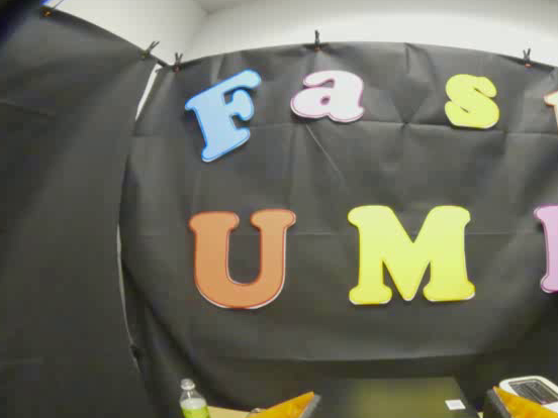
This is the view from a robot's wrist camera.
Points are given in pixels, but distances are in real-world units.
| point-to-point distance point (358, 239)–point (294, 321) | 321 mm |
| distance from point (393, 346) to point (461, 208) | 503 mm |
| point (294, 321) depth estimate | 885 mm |
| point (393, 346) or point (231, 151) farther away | point (231, 151) |
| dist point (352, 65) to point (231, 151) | 541 mm |
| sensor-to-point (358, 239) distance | 906 mm |
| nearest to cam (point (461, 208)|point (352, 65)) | point (461, 208) |
